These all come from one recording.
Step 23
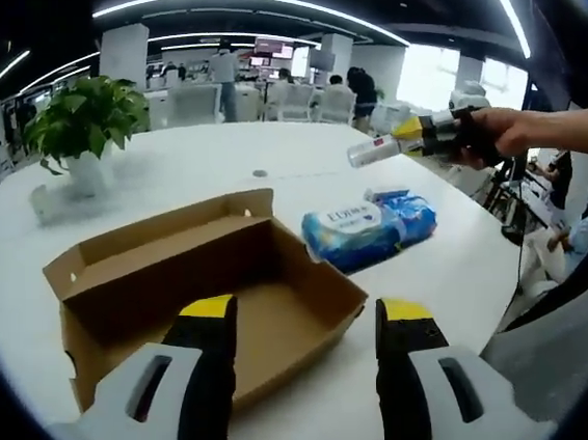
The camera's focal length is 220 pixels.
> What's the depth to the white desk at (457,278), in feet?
The camera is 1.1 feet from the white desk at (457,278).
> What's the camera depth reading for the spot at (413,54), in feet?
That's 12.9 feet.
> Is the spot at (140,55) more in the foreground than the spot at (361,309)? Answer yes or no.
no
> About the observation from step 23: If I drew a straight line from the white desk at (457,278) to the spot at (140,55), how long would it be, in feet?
Best guess: 18.9 feet.
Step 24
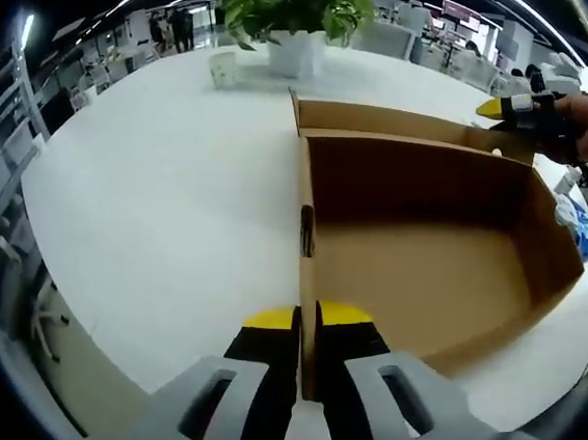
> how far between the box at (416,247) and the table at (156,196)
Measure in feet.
Roughly 1.0 feet in a straight line.
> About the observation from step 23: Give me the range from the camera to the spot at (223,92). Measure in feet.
7.8 feet, roughly.
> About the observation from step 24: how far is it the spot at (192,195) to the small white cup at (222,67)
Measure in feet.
Estimated: 1.2 feet.
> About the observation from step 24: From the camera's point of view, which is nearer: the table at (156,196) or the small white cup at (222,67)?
Going with the table.
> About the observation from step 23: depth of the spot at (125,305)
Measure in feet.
Maybe 0.6 feet.
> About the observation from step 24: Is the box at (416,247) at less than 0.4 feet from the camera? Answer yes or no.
no
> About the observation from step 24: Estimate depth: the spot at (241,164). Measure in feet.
The spot at (241,164) sits about 0.9 feet away.
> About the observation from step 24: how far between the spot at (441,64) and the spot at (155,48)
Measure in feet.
It comes to 20.0 feet.
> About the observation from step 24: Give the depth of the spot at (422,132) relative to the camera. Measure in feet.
Its depth is about 0.9 feet.
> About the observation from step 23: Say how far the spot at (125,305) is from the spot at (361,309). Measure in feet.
My estimate is 0.9 feet.
